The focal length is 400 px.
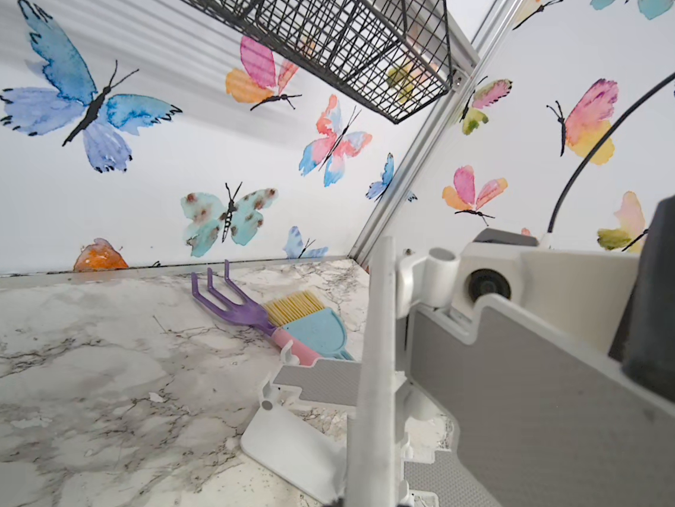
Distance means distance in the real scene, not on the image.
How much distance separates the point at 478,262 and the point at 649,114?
642 mm

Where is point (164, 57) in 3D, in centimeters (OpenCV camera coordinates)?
(-15.9, -16.7, 39.7)

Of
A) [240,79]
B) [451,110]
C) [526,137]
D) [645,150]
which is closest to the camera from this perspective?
[240,79]

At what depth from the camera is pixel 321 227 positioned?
0.759m

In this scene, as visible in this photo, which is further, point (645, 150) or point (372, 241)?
point (372, 241)

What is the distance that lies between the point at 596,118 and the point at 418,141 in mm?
300

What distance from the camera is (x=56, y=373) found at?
314mm

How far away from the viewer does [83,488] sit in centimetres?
25.7

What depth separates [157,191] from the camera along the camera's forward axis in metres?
0.466

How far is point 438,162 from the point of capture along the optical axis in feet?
2.614

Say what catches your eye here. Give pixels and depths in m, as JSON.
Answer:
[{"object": "blue brush", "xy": [317, 326], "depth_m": 0.545}, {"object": "purple rake", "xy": [236, 309], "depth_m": 0.485}]

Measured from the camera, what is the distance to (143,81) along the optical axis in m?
0.395

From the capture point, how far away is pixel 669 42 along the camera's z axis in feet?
1.939

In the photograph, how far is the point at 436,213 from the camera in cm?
80.0

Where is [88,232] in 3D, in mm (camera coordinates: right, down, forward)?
(-257, -17, 431)

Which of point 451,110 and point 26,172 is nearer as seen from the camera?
point 26,172

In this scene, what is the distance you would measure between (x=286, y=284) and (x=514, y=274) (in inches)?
19.02

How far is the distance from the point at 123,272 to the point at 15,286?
0.098 meters
